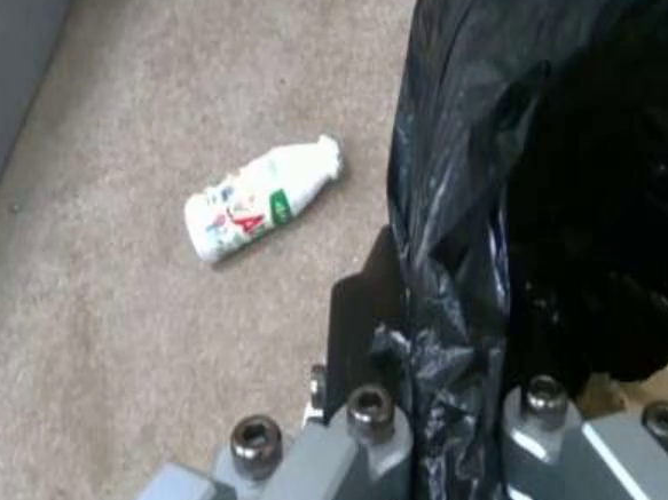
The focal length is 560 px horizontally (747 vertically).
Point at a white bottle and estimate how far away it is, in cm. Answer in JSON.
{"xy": [270, 191], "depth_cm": 49.8}
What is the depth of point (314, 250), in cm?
51.8
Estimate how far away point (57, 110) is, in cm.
67.0
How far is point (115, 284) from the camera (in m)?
0.544
